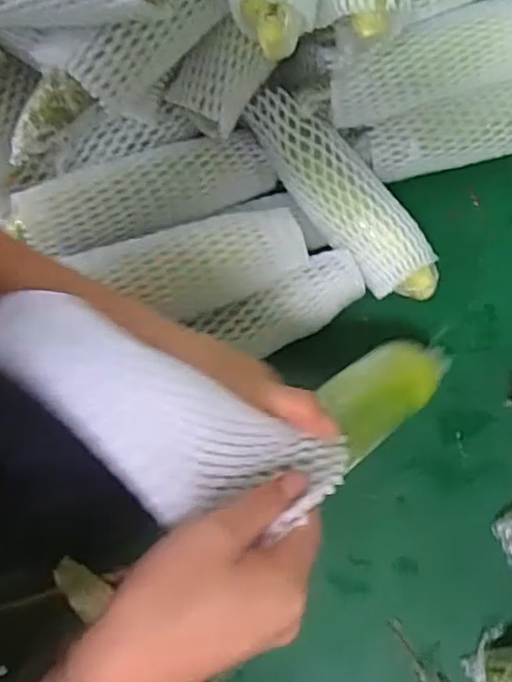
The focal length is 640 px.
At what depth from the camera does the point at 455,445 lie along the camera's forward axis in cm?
52.6

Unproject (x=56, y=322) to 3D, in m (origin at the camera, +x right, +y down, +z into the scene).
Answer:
(-0.075, -0.009, 0.275)

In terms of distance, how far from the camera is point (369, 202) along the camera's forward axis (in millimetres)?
512

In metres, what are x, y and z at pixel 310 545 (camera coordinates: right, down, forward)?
(0.032, 0.101, 0.335)

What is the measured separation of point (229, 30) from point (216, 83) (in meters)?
0.042

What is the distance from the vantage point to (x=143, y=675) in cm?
30.4

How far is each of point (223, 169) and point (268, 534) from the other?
0.322 meters

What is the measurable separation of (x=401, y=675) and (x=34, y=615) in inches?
11.53

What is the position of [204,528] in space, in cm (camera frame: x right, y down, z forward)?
(-1.9, 8.5, 31.9)

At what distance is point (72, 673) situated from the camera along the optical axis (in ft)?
0.984

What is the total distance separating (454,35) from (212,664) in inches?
18.77

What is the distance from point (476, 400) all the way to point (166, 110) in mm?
360

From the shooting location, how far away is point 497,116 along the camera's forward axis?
0.522 m

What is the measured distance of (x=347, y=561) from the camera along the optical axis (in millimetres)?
522

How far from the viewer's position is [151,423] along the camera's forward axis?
31.1 cm

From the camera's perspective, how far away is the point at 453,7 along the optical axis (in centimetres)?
48.1

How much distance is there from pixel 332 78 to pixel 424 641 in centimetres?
44.7

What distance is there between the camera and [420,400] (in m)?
0.457
